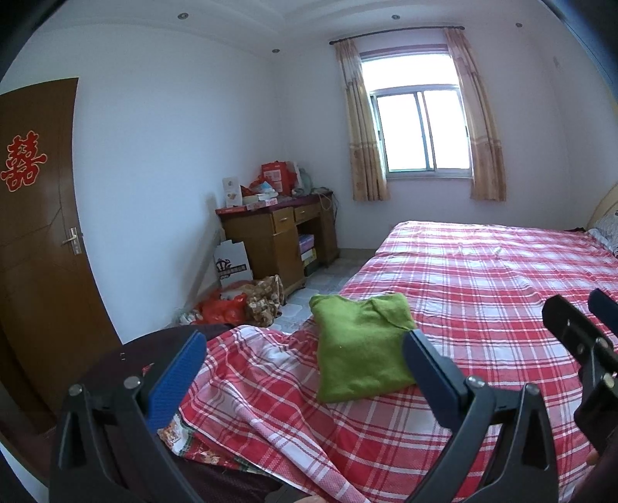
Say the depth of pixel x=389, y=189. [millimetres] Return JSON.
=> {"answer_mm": 2116}
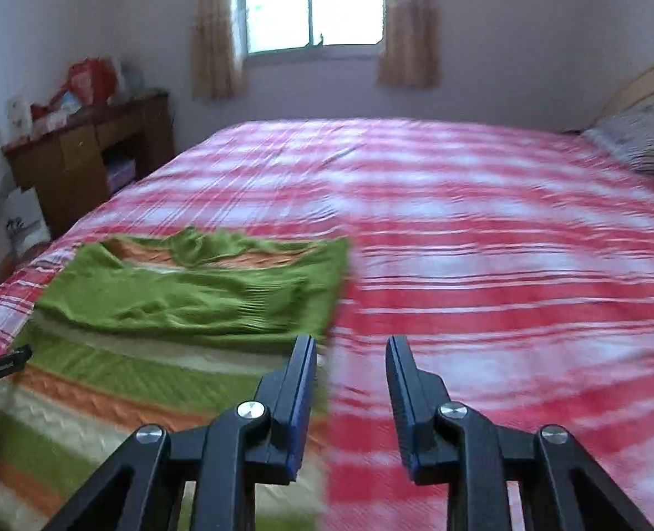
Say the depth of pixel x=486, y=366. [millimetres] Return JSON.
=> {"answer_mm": 246}
